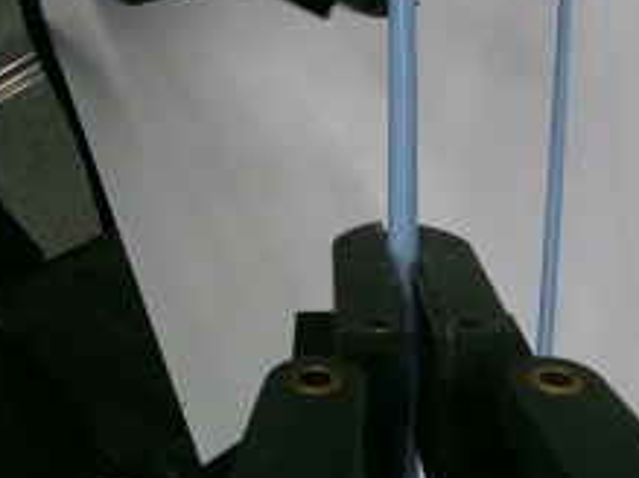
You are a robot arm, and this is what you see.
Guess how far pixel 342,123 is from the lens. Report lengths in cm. About 27.6 centimetres
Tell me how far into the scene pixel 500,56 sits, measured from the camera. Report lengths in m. About 0.270 metres
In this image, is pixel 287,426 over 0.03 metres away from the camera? Yes
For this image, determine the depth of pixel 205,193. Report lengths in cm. About 27.8 centimetres
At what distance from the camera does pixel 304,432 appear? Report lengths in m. About 0.063 metres
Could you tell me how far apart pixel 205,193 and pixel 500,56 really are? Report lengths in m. About 0.140 metres
